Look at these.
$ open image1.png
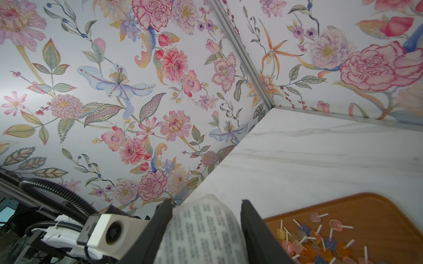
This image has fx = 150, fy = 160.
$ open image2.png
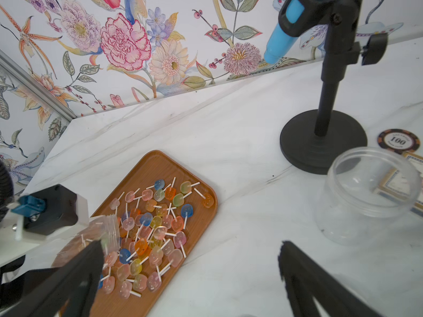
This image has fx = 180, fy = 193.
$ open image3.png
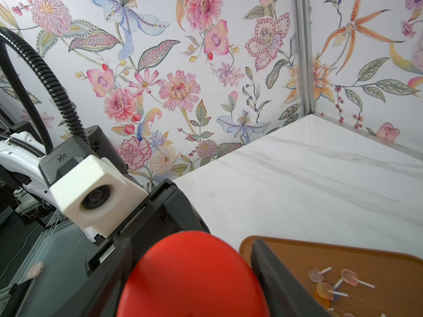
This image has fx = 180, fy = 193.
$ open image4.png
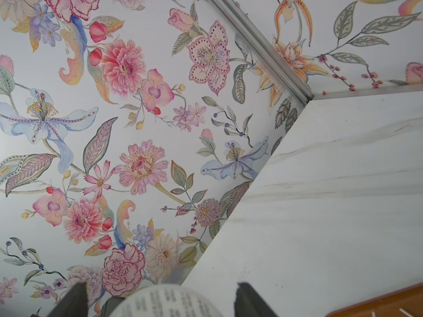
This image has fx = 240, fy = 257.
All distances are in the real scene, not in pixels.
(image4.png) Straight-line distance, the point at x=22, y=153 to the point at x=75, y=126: 14.5 centimeters.
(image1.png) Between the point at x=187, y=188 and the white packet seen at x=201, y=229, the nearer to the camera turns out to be the white packet seen at x=201, y=229.
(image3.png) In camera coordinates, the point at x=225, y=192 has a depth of 59.5 centimeters.
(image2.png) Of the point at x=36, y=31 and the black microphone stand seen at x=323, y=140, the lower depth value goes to the black microphone stand seen at x=323, y=140.
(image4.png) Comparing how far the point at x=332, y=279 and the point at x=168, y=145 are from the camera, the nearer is the point at x=332, y=279.
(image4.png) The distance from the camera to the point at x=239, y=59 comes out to 75.2 centimeters.
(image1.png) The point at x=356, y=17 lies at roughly 34.4 centimeters from the camera.
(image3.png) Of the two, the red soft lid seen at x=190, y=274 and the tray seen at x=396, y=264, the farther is the tray.
